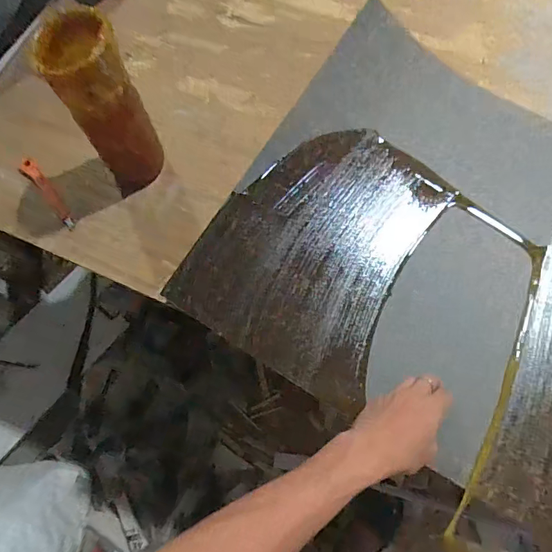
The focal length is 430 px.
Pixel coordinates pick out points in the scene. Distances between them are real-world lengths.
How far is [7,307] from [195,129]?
3.572 feet

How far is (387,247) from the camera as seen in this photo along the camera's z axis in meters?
0.589

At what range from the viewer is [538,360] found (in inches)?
20.79

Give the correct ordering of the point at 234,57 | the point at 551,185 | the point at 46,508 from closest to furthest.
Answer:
1. the point at 551,185
2. the point at 234,57
3. the point at 46,508

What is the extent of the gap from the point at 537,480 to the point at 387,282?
0.907 feet

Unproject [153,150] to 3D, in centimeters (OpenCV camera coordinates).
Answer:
(-17.7, -18.2, 62.7)

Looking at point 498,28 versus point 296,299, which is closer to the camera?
point 296,299

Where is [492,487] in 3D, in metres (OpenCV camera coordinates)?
(0.241, 0.235, 0.477)

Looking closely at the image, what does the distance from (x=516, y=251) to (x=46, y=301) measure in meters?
1.381

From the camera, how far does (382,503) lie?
3.853 ft

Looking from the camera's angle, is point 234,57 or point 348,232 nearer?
point 348,232

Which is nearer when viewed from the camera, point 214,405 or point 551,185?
point 551,185

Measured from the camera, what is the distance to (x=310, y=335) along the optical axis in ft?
1.829

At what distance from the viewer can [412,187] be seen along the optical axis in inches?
24.34

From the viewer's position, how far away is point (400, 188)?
615 millimetres

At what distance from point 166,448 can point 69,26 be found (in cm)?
114.2

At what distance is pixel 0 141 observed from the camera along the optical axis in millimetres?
718

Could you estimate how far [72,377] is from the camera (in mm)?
1334

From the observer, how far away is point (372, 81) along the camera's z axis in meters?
0.625

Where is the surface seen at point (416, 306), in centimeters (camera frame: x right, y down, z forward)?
(18.6, 4.0, 57.2)

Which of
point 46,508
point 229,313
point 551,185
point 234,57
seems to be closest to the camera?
point 229,313

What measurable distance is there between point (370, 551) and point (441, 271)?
93.0 centimetres

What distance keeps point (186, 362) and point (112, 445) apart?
31.3cm
